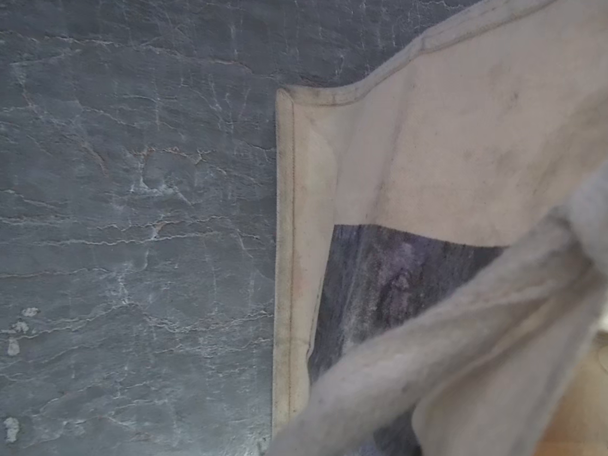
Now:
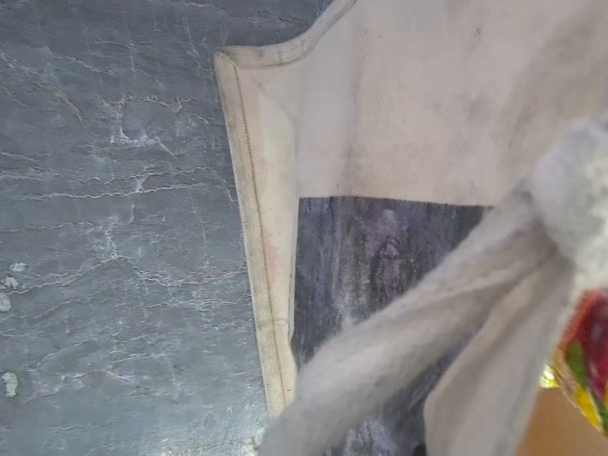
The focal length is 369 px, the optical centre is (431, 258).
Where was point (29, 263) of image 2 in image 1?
[41, 308]
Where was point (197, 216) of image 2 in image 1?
[209, 263]
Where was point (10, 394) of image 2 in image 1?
[10, 439]
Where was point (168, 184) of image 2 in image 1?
[183, 232]
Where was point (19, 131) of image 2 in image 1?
[43, 180]
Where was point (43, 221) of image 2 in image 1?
[59, 267]
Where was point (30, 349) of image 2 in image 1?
[35, 394]
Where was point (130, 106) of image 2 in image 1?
[152, 156]
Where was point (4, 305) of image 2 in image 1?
[12, 350]
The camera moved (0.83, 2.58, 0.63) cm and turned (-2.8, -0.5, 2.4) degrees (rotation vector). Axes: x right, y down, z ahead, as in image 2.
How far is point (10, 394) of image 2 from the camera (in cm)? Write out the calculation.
Same point in image 1: (10, 439)
Lens distortion: small, but non-square pixels can throw off triangulation
Estimated depth ≈ 23.0 cm
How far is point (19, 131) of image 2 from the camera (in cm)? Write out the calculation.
Same point in image 1: (43, 180)
Lens distortion: small, but non-square pixels can throw off triangulation
Estimated depth ≈ 22.6 cm
